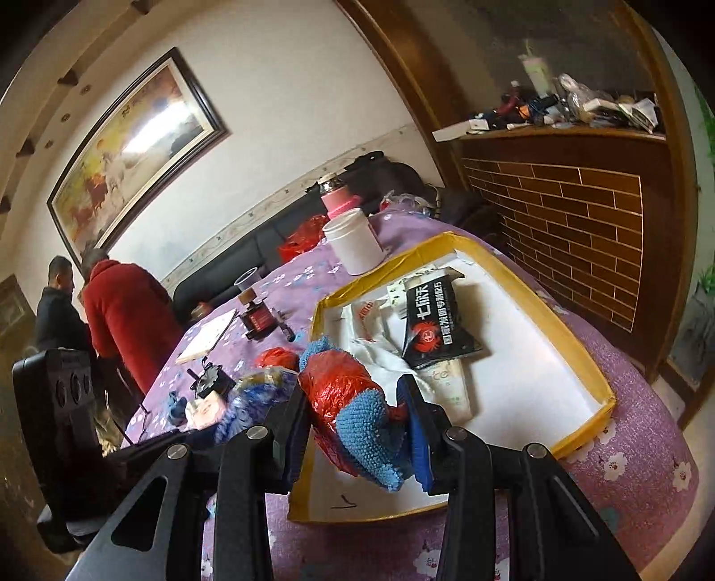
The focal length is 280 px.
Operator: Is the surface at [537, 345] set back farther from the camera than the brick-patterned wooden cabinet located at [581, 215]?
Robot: Nope.
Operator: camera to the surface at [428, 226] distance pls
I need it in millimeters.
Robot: Roughly 503 millimeters.
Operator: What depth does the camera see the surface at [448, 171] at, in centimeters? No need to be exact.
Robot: I'd estimate 148 centimeters.
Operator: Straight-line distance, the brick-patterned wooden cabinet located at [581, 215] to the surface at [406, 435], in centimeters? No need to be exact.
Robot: That's roughly 90 centimeters.
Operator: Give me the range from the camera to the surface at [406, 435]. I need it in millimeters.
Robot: Somewhere near 94 millimeters.
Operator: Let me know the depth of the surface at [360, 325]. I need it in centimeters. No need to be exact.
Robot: Maybe 33 centimeters.
